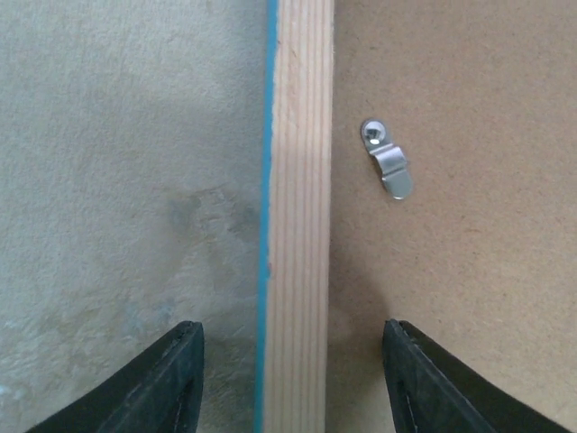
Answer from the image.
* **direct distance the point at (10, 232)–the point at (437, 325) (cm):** 12
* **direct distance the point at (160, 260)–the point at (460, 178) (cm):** 9
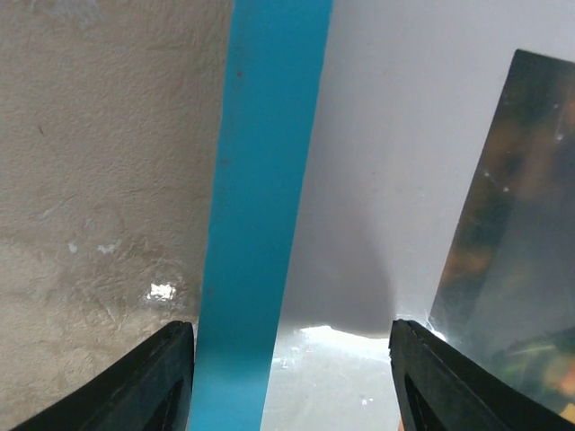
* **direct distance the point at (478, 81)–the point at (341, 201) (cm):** 5
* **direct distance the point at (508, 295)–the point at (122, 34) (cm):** 14
